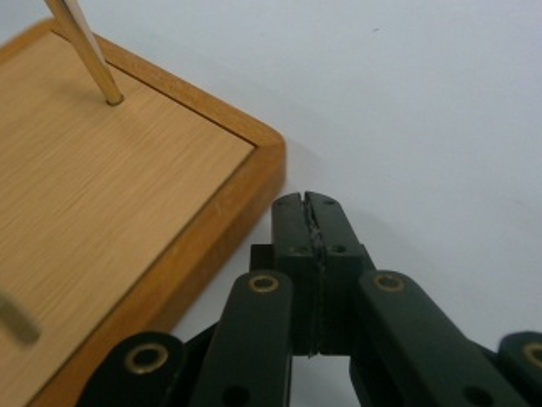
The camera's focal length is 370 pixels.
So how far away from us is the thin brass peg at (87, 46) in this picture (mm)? 110 millimeters
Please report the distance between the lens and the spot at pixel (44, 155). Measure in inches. 4.6 inches
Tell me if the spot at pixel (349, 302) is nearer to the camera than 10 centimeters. yes
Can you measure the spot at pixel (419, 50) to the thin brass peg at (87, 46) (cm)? 13.8 centimeters
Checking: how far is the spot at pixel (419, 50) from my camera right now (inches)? 6.6 inches
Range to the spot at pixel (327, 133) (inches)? 5.7 inches
